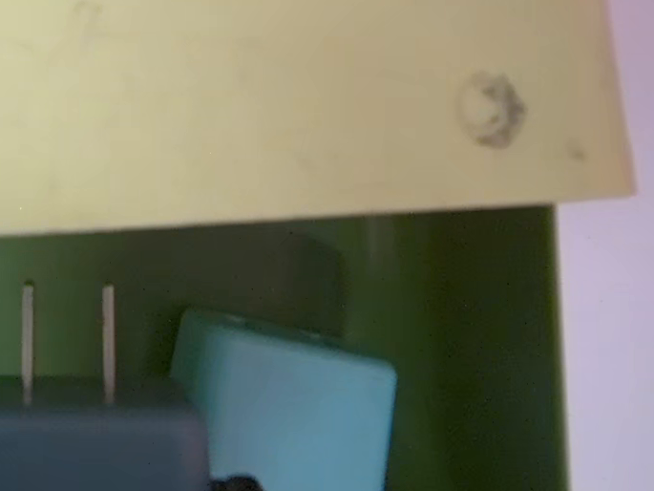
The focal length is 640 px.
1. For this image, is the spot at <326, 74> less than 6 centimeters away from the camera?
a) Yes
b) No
b
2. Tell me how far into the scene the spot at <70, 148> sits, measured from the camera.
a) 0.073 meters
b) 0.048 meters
a
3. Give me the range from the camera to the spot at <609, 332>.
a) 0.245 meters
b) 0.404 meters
b
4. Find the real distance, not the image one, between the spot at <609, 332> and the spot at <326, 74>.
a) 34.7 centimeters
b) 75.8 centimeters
a
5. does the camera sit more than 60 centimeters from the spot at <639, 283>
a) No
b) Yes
a
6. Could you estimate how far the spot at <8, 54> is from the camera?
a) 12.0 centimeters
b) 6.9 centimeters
b
